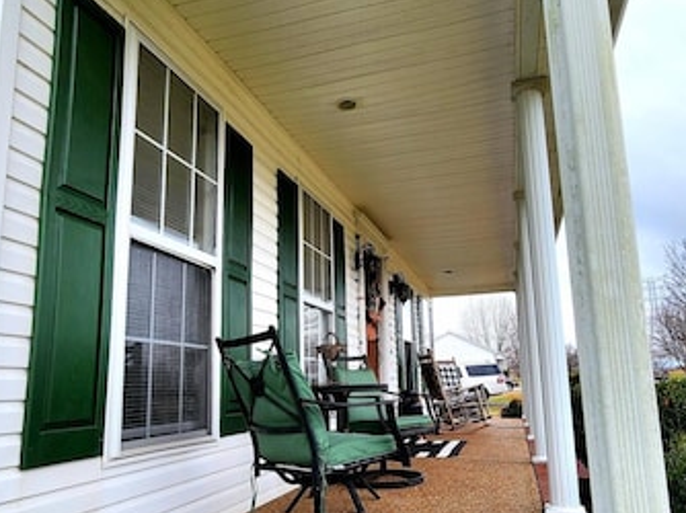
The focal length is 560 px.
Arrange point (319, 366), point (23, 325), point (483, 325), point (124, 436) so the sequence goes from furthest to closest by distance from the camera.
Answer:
point (483, 325), point (319, 366), point (124, 436), point (23, 325)

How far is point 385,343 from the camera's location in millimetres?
7899

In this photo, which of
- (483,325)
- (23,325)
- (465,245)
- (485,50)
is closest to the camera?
(23,325)

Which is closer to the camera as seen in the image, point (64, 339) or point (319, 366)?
point (64, 339)

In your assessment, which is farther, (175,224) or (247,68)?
(247,68)

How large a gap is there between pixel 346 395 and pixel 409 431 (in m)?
0.91

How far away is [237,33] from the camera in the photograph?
3.33 meters

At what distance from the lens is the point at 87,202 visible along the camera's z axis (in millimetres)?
2305

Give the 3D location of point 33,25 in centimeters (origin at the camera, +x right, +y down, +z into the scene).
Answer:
(-114, -85, 217)

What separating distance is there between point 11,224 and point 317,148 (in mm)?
3198

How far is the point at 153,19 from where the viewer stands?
296 centimetres

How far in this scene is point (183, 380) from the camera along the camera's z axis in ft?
9.66

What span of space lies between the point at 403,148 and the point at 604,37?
3.49 m

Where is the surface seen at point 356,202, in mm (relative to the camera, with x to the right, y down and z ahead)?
(164, -604, 6393)

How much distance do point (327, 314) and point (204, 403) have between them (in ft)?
8.29

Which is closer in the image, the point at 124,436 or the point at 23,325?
the point at 23,325

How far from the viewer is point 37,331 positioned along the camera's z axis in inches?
79.4

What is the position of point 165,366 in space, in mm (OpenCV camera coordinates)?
(-879, 554, 2794)

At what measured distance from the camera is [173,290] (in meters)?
2.95

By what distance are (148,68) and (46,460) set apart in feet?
6.25

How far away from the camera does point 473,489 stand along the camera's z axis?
380 centimetres

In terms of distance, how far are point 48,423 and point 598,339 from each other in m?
1.85

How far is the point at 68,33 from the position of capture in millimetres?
2330
